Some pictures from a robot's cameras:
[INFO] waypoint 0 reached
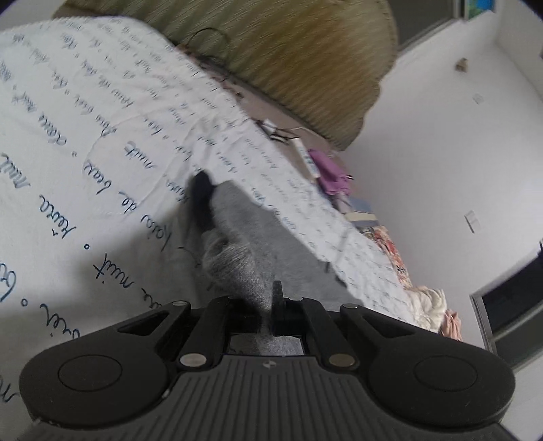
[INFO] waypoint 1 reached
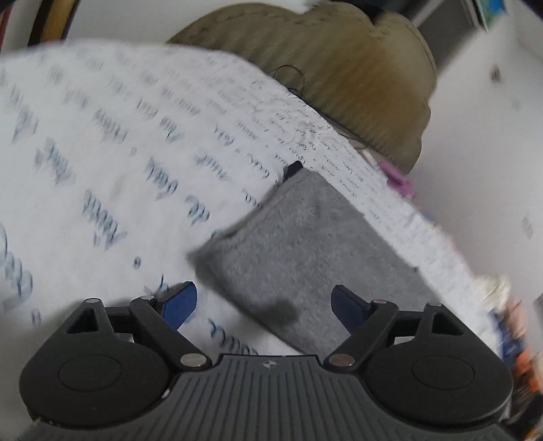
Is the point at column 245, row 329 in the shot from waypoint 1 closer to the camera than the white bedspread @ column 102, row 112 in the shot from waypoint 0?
yep
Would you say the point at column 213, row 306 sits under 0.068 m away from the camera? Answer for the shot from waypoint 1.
nope
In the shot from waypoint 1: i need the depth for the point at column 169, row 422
0.037 m
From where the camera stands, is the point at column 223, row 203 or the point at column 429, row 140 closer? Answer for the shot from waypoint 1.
the point at column 223, row 203
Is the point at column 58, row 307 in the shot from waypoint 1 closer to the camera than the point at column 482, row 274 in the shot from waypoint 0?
yep
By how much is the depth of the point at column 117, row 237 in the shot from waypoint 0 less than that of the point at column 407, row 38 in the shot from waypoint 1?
0.697 m
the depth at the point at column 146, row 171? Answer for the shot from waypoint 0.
0.252 m
